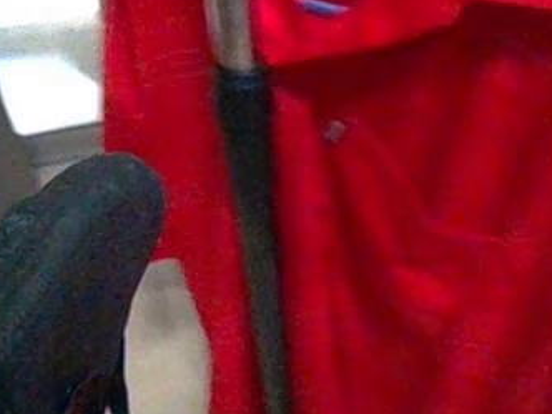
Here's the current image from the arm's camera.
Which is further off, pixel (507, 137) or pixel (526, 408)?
Pixel (526, 408)
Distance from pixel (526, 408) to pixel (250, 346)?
18.6 centimetres
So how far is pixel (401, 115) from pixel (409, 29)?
6.7 centimetres
